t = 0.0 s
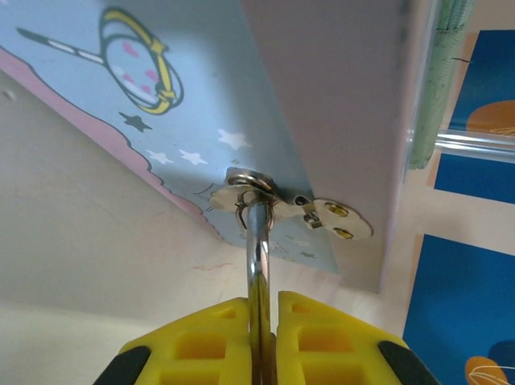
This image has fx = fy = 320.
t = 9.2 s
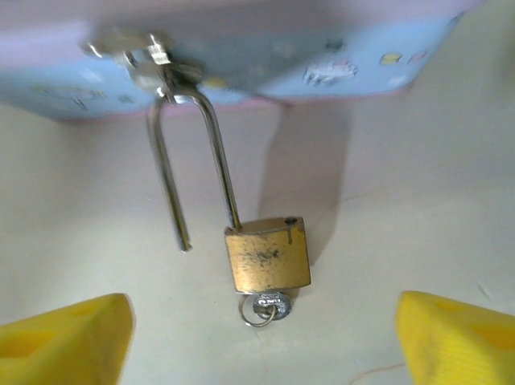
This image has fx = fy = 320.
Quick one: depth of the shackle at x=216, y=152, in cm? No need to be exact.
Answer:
11 centimetres
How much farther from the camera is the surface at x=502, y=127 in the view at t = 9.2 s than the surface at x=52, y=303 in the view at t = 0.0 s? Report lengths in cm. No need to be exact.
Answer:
3 centimetres
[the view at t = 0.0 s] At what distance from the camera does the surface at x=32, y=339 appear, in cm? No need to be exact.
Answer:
8 centimetres
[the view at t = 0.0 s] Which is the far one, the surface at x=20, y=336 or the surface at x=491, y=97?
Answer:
The surface at x=491, y=97
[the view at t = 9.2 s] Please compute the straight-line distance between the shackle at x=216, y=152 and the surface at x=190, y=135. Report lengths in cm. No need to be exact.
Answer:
3 centimetres
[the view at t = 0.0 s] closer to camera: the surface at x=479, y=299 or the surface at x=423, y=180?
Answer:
The surface at x=479, y=299
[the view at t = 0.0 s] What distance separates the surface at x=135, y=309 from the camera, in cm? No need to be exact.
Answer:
12 centimetres
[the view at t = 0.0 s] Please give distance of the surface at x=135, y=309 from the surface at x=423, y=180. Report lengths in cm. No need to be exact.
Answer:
74 centimetres
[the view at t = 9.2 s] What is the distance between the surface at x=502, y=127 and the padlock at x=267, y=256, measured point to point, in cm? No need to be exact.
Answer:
10 centimetres
